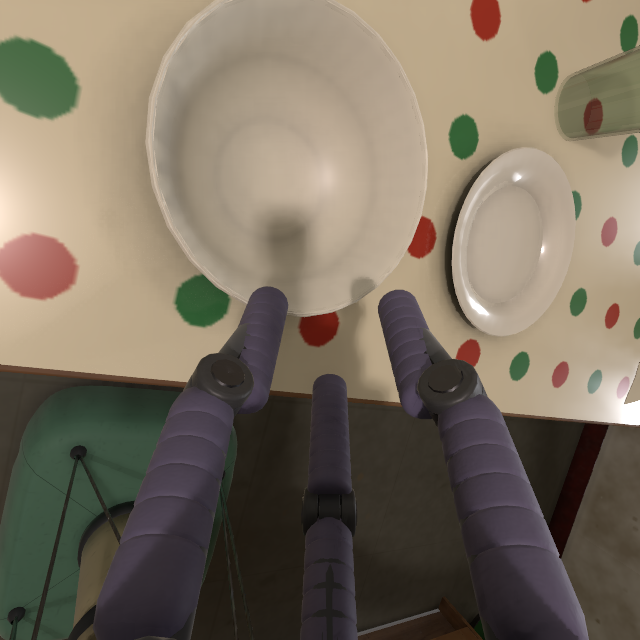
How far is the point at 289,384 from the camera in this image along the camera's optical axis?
9.81 inches

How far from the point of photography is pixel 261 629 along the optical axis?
1.29 m

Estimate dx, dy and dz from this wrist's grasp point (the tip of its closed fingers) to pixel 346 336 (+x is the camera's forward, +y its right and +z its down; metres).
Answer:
(0.133, 0.015, 0.000)

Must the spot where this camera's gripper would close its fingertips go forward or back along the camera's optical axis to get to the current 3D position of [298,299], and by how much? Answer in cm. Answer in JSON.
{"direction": "forward", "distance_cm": 6.1}

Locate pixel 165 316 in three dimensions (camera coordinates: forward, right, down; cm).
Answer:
(20.4, -8.5, -0.2)

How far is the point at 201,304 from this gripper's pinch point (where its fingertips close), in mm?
111

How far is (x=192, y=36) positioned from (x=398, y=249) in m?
0.13

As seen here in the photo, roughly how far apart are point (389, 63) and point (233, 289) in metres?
0.13

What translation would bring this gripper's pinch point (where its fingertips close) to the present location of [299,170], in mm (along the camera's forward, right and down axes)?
(89, -16, -100)

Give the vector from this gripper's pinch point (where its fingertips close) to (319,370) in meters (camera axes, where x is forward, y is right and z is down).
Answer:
(0.129, -0.005, 0.023)

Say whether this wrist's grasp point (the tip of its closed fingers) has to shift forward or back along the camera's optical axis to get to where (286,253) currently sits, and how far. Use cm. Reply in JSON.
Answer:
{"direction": "forward", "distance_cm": 8.8}

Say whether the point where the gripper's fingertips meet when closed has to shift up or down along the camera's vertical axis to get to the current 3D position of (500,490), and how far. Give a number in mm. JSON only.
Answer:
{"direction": "down", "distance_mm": 17}

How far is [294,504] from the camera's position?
4.060 ft

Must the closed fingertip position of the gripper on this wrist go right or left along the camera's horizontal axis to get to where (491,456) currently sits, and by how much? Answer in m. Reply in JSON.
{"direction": "right", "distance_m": 0.027}

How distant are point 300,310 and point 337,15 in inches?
5.10

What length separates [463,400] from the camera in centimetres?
7.9

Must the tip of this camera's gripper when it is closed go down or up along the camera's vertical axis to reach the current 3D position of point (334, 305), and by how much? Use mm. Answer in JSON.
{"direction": "up", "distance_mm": 19}

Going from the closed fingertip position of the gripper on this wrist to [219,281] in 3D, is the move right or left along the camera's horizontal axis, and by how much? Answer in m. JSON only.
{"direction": "left", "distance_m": 0.047}

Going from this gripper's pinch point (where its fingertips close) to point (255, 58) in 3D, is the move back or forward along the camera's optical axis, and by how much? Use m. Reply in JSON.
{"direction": "forward", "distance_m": 0.046}

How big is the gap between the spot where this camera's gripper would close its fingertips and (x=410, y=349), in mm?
36
